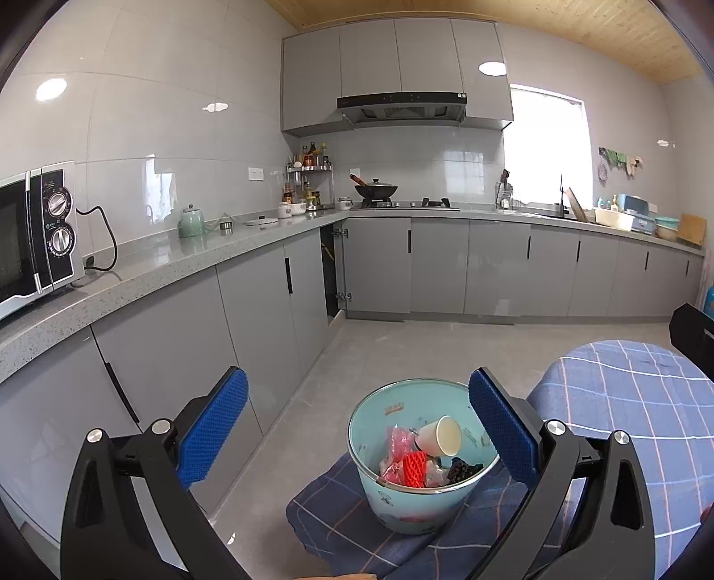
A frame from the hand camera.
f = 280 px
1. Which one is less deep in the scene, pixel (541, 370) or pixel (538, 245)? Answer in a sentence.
Comparing how far pixel (541, 370) and pixel (538, 245) are from the camera, the nearer is pixel (541, 370).
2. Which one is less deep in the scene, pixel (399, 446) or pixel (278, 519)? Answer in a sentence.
Comparing how far pixel (399, 446) and pixel (278, 519) are from the camera, the nearer is pixel (399, 446).
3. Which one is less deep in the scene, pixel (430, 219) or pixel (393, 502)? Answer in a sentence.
Comparing how far pixel (430, 219) and pixel (393, 502) are from the camera, the nearer is pixel (393, 502).
